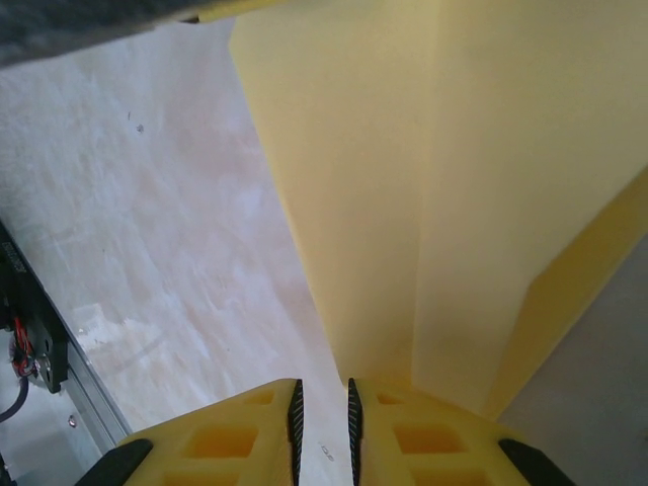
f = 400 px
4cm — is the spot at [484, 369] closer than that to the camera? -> No
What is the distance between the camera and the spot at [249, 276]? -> Approx. 13.0cm
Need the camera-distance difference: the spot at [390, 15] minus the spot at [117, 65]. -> Approx. -7.7cm
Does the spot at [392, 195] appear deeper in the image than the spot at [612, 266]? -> Yes
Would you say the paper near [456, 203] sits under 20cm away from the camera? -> Yes
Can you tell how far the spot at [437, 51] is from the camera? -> Approx. 7.7cm
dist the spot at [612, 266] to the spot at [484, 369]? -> Approx. 3.2cm
